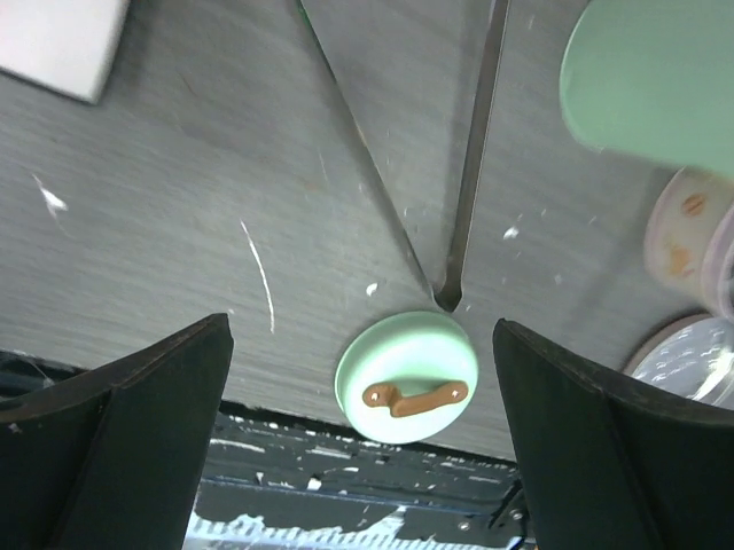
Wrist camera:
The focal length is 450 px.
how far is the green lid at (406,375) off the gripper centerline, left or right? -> 3.0 centimeters to the right or so.
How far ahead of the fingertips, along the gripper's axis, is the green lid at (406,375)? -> Around 6.8 centimeters to go.
